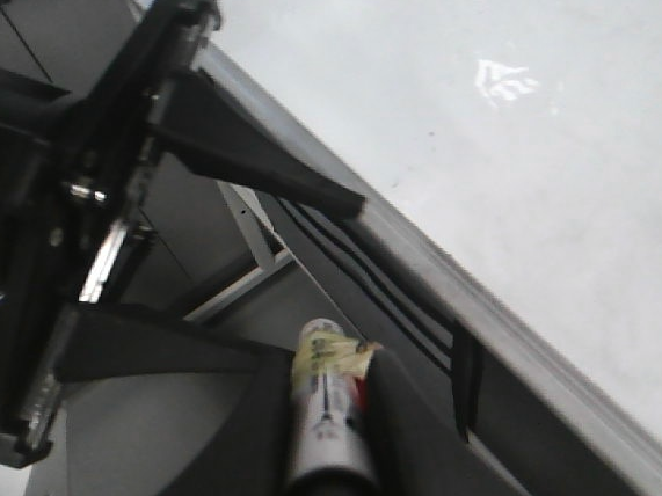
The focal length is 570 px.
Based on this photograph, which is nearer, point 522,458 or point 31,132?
point 31,132

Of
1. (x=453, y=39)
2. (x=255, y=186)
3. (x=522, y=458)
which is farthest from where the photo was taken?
(x=522, y=458)

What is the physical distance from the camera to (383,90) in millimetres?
303

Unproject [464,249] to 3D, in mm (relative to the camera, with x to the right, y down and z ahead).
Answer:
(63, 1, 270)

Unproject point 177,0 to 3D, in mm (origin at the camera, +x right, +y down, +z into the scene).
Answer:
(-54, -87, 200)

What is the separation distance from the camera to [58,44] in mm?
791

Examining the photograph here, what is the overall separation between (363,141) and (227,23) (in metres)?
0.173

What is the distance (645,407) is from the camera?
21.6 centimetres

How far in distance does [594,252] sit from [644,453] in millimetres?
77

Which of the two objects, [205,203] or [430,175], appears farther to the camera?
[205,203]

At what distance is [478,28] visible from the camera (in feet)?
0.853

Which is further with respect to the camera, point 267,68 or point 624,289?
point 267,68

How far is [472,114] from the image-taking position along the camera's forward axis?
26.3 cm

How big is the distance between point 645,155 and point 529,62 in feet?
0.208

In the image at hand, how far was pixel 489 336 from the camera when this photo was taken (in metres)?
0.256

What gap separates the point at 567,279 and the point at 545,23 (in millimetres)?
107

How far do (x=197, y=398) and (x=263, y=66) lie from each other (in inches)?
42.05

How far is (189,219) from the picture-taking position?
1163 millimetres

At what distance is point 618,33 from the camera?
0.218 m

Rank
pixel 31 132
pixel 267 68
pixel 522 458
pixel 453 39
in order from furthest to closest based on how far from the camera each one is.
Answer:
1. pixel 522 458
2. pixel 267 68
3. pixel 453 39
4. pixel 31 132

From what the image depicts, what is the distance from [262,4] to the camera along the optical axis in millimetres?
384

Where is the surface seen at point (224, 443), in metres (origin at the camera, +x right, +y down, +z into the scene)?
(-0.015, 0.027, 0.080)

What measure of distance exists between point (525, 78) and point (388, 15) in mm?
91
